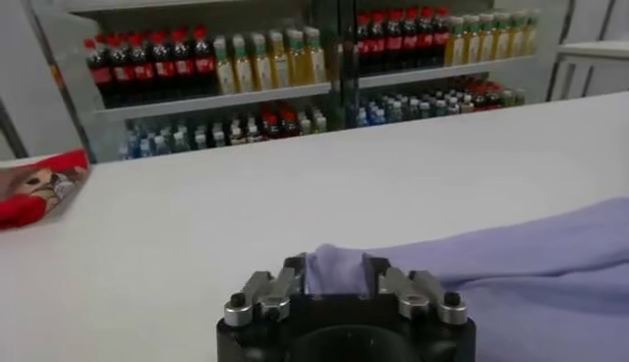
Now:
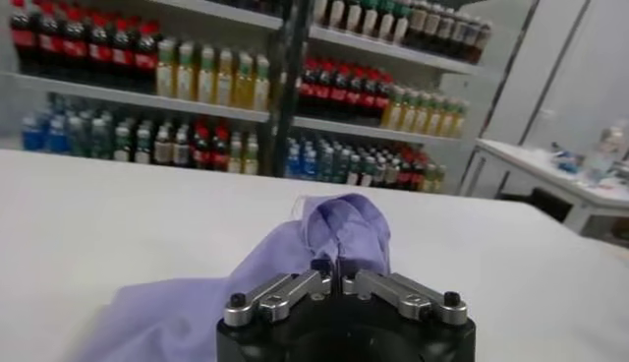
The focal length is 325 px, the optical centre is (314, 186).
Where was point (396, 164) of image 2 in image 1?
[469, 101]
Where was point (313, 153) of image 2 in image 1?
[380, 112]
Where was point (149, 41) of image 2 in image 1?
[204, 44]
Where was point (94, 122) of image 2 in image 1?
[175, 136]
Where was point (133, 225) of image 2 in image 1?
[302, 189]
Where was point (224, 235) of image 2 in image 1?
[389, 179]
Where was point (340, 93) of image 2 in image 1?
[396, 42]
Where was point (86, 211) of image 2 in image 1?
[254, 187]
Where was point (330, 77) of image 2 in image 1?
[383, 27]
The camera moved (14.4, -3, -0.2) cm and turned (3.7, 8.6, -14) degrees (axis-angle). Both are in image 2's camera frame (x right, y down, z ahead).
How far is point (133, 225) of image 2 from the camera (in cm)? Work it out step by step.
Same point in image 1: (302, 189)
Lens distortion: small
Corrected for the turn = (302, 189) rotated by (-3.7, -8.6, 14) degrees = (250, 201)
Disparity in x = 250 - 133 = 117 px
Pixels from centre = 250 - 314 = -64 px
Depth = (focal length * move right - pixels from centre * move ahead) / disparity = (325 * 14.4 - (-64) * (-0.2)) / 117 = (4680 - 12.8) / 117 = 4667.2 / 117 = 39.9 cm
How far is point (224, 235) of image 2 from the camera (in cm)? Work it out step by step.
Same point in image 1: (389, 179)
Lens distortion: small
Corrected for the turn = (389, 179) rotated by (-3.7, -8.6, 14) degrees = (336, 212)
Disparity in x = 336 - 224 = 112 px
Pixels from centre = 336 - 314 = 22 px
Depth = (focal length * move right - pixels from centre * move ahead) / disparity = (325 * 14.4 - 22 * (-0.2)) / 112 = (4680 - (-4.4)) / 112 = 4684.4 / 112 = 41.8 cm
